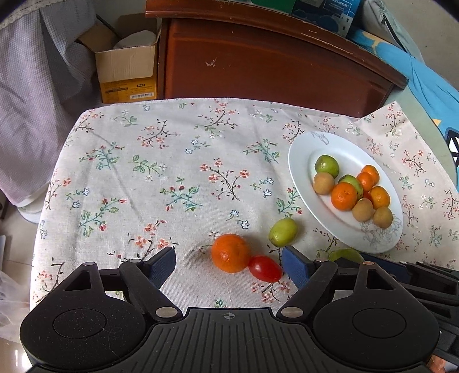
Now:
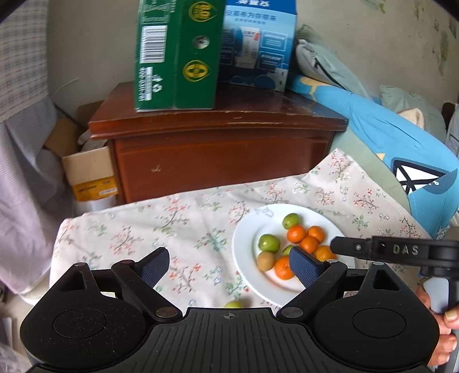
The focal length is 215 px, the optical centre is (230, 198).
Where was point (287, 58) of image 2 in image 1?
[354, 7]
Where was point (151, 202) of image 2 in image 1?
[195, 100]
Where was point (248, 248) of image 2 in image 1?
[303, 166]
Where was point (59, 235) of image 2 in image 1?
[77, 124]
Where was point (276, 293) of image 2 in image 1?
[332, 222]
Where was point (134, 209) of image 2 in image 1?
[174, 104]
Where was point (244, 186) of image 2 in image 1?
[298, 109]
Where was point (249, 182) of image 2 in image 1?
[304, 107]
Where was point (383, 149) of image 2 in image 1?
[440, 117]
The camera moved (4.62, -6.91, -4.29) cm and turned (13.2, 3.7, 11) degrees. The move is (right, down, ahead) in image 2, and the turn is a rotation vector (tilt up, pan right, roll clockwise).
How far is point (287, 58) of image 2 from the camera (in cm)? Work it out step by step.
In image 1: (354, 7)
Lens distortion: too large to triangulate
Depth ≈ 45.6 cm
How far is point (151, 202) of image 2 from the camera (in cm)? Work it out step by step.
In image 1: (195, 100)
Lens distortion: too large to triangulate
Depth ≈ 36.2 cm
